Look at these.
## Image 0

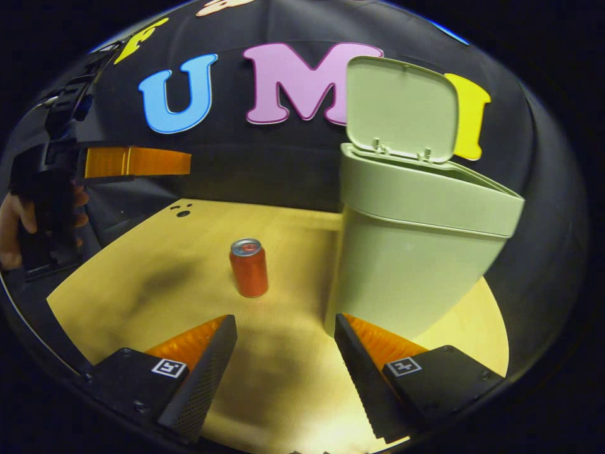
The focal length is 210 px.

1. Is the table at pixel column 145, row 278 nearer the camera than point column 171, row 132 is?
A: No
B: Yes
B: Yes
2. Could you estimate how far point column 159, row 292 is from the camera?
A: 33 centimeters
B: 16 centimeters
A: 33 centimeters
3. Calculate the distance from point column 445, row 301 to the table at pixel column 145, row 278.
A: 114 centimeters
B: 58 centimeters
B: 58 centimeters
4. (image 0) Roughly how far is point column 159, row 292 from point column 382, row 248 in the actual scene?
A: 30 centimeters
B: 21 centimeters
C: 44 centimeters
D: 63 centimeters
C: 44 centimeters
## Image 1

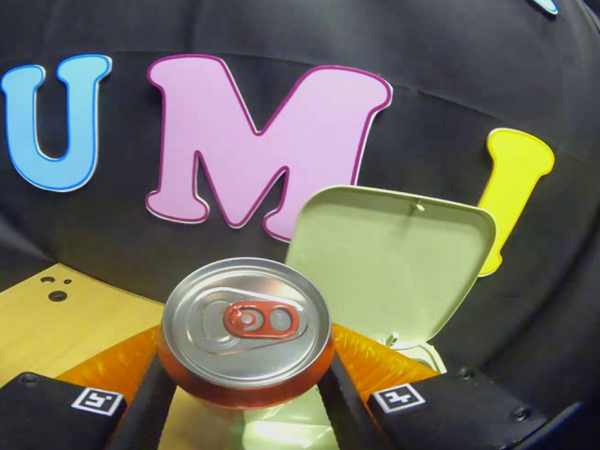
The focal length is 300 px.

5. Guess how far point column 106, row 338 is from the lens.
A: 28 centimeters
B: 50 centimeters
B: 50 centimeters
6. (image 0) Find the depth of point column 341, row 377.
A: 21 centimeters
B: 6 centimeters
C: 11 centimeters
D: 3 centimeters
A: 21 centimeters
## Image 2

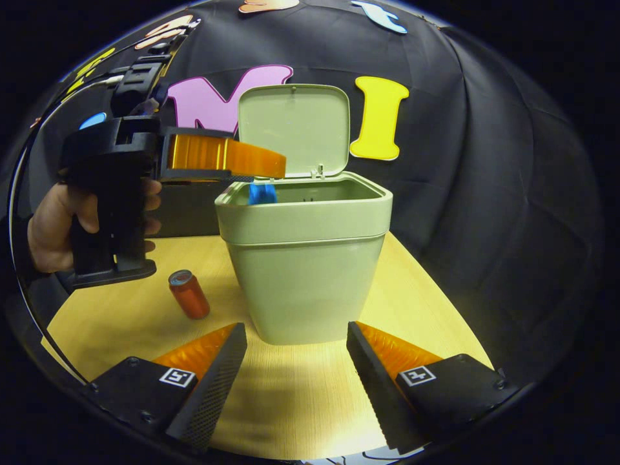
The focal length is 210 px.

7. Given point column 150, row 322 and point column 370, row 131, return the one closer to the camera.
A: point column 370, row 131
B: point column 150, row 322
B: point column 150, row 322
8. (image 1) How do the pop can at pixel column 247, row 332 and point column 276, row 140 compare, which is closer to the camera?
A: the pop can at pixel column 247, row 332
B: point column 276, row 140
A: the pop can at pixel column 247, row 332
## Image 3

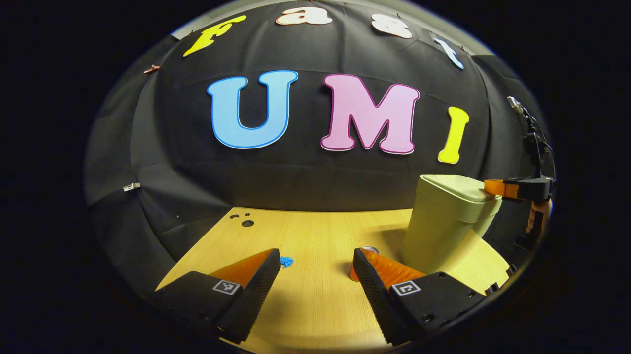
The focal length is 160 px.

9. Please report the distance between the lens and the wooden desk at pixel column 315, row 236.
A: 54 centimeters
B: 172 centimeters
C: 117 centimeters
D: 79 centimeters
A: 54 centimeters
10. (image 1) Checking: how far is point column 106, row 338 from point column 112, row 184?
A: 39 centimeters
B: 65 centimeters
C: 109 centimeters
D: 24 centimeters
A: 39 centimeters
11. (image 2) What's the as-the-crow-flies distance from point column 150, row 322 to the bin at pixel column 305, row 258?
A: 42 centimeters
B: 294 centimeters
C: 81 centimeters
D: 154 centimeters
A: 42 centimeters
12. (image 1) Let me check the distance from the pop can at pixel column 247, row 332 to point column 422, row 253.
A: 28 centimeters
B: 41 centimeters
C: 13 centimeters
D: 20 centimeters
D: 20 centimeters
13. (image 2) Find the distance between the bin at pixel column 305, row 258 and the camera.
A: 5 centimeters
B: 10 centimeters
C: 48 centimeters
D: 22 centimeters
D: 22 centimeters
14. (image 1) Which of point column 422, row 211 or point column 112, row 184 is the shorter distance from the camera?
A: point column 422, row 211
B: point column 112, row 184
A: point column 422, row 211
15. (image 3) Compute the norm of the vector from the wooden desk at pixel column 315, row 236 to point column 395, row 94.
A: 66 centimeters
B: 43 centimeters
A: 66 centimeters
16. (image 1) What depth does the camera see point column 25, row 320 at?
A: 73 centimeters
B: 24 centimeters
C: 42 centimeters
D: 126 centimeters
C: 42 centimeters
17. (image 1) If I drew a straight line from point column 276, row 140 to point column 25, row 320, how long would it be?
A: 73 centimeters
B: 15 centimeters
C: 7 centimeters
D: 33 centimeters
A: 73 centimeters
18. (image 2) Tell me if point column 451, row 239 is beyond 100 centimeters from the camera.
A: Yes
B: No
B: No
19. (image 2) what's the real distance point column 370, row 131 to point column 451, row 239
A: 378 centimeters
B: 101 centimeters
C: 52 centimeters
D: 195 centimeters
C: 52 centimeters
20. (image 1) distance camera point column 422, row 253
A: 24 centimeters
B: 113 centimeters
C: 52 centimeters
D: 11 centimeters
A: 24 centimeters
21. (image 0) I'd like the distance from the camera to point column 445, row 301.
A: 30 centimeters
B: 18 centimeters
B: 18 centimeters
